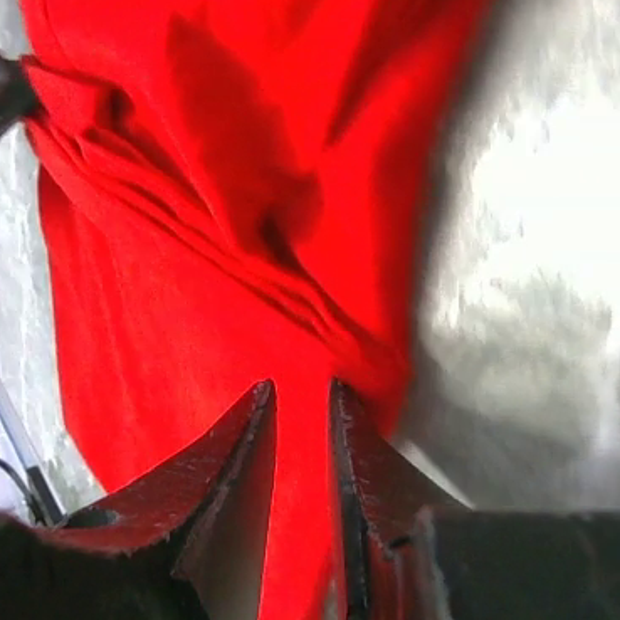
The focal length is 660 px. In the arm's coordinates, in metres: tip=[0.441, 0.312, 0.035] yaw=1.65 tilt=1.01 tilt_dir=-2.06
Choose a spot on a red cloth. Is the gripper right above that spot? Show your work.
Red cloth: pixel (246, 74)
Where the gripper would land: (314, 391)
Error right in the picture ≈ -0.018 m
Error up in the picture ≈ 0.068 m
Picture right, in the arm's axes = (cos(yaw), sin(yaw)) = (cos(1.65), sin(1.65)) = (-0.079, 0.997)
Picture up, in the arm's axes = (-sin(yaw), cos(yaw)) = (-0.997, -0.079)
Move = error right · picture right + error up · picture up = -0.018 · (-0.079, 0.997) + 0.068 · (-0.997, -0.079) = (-0.066, -0.023) m
Target = tip + move = (0.441, 0.312) + (-0.066, -0.023) = (0.375, 0.289) m
Distance to move = √((-0.066)² + (-0.023)²) = 0.070 m
Lined up (within 0.02 m)? 0.070 ≥ 0.02, so no
